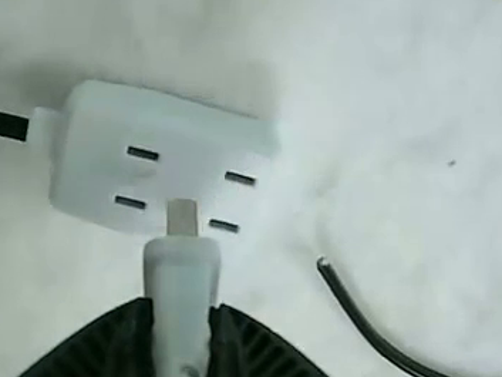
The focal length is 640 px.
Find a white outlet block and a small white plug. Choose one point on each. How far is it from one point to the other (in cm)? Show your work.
White outlet block: pixel (134, 150), depth ≈ 16.2 cm
Small white plug: pixel (181, 261), depth ≈ 13.3 cm
Difference across the image ≈ 2.9 cm
Depth difference = 16.2 - 13.3 = 2.9 cm
Total distance = √(difference across the image² + depth difference²) = √(2.9² + 2.9²) = 4.1 cm
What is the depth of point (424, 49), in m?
0.155
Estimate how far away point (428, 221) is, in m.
0.176
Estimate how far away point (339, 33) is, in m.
0.155
